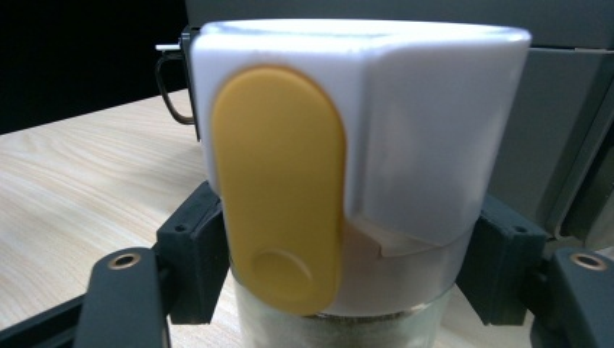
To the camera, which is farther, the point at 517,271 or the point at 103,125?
the point at 103,125

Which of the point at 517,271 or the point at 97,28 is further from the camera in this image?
the point at 97,28

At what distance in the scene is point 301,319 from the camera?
0.066 m

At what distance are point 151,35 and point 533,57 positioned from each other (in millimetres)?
1600

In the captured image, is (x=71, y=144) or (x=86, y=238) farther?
(x=71, y=144)

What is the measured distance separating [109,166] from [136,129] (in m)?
0.113

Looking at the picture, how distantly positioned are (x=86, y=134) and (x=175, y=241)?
17.43 inches

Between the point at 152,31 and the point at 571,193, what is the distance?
1627mm

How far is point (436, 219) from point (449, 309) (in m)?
0.152

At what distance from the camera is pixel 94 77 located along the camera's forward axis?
4.057 feet

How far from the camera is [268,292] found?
0.063 meters

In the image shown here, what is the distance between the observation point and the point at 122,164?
339 millimetres

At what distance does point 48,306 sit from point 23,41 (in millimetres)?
1265

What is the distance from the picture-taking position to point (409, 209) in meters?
0.055

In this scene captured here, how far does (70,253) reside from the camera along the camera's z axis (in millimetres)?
218

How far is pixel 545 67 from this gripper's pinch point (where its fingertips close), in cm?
10.0

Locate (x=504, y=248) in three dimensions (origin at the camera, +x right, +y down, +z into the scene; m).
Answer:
(0.044, 0.017, 0.070)

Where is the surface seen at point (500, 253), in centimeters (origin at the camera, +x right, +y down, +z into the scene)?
(4.4, 1.8, 7.1)

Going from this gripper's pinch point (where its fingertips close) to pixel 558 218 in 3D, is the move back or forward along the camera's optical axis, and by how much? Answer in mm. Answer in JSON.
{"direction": "forward", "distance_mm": 35}

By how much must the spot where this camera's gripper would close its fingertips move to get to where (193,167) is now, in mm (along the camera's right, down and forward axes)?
(-130, -14, 223)

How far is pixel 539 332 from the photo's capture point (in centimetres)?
6.7

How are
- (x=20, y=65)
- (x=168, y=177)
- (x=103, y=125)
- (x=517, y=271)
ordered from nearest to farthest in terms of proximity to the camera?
1. (x=517, y=271)
2. (x=168, y=177)
3. (x=103, y=125)
4. (x=20, y=65)

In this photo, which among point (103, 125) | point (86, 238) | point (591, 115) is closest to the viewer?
point (591, 115)

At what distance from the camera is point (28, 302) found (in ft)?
0.598

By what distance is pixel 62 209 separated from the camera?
264 mm

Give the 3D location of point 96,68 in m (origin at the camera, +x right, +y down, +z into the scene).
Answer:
(-0.830, -0.415, 1.234)

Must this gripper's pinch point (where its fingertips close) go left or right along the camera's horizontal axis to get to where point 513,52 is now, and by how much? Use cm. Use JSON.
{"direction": "right", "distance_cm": 2.4}
